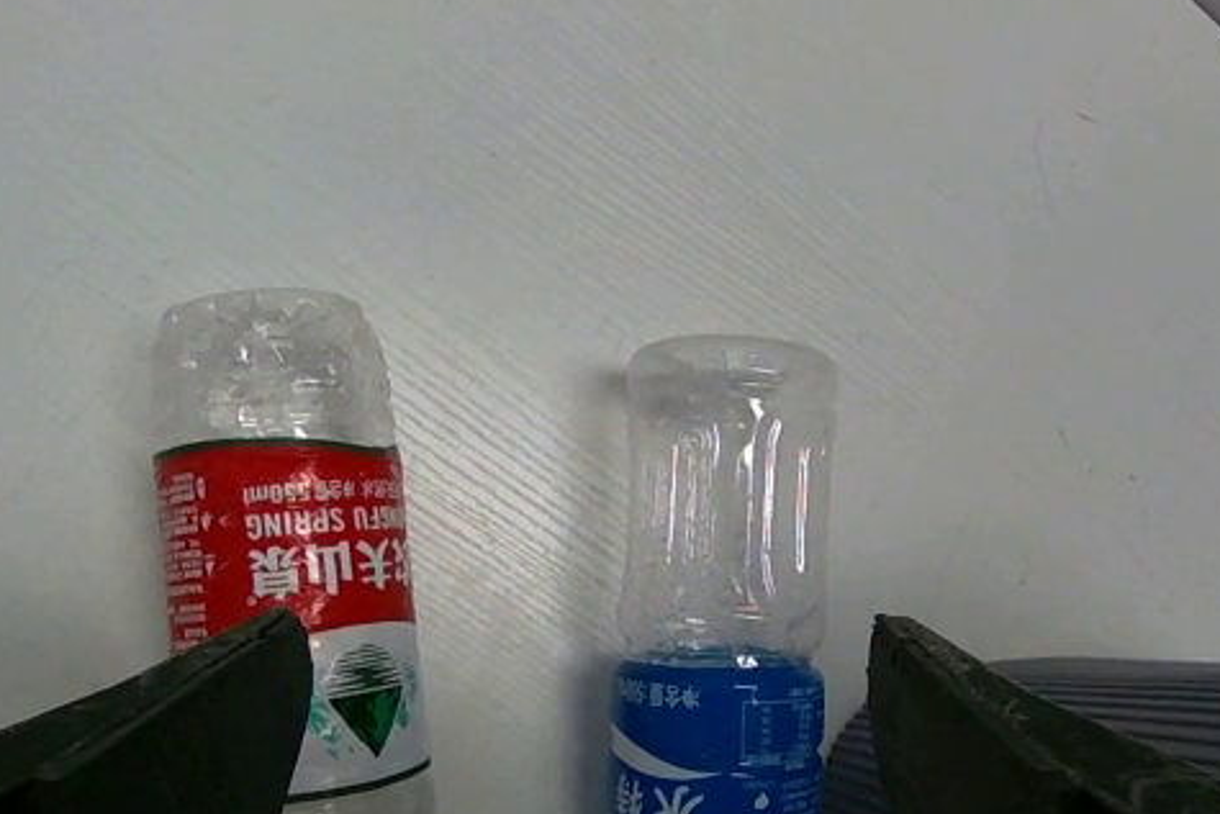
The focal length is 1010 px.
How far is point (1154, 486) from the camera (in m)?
0.40
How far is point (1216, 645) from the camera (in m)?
0.40
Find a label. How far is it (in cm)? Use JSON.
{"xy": [717, 743], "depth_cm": 27.1}
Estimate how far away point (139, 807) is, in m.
0.10
